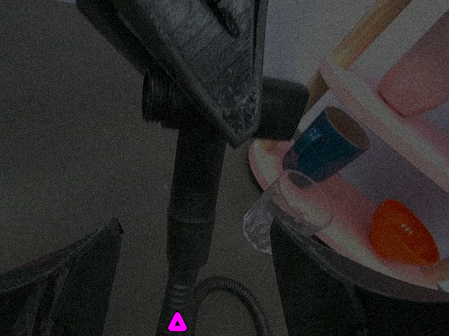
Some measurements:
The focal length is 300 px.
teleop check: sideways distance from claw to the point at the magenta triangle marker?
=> Left: 0.4 in
